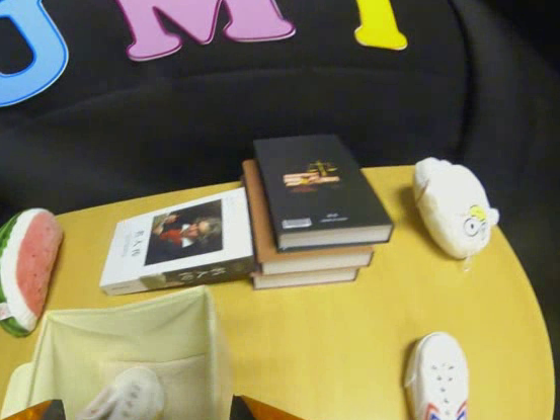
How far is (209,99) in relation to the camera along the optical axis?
71.0 cm

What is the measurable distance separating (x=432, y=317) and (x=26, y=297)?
0.68 m

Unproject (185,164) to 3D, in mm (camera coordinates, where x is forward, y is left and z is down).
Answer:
(799, 224, -133)

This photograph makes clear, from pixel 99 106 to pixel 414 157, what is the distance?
883 mm

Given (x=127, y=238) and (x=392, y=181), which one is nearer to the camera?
(x=127, y=238)

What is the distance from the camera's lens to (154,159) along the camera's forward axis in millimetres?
765

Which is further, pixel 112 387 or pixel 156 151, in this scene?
pixel 156 151

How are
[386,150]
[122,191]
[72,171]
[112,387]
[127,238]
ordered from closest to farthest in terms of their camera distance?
[112,387], [127,238], [72,171], [122,191], [386,150]

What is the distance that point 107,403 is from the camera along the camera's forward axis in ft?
0.98

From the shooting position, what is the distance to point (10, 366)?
0.37 meters

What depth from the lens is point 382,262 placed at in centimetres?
55.1

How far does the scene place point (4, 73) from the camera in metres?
0.49

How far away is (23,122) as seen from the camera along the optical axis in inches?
22.89

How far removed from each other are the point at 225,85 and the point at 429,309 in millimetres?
630

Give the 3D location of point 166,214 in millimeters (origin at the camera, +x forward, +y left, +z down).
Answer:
(582, 205, 6)

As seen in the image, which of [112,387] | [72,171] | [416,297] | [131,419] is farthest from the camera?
[72,171]

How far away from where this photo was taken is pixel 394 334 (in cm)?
44.1

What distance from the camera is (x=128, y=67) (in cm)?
60.2

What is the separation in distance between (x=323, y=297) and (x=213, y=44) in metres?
0.60

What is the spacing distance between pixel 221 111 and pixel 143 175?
270mm

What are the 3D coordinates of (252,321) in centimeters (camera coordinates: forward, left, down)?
(46.7, 3.4, 18.7)

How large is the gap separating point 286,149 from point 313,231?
247 millimetres

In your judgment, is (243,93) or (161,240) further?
(243,93)
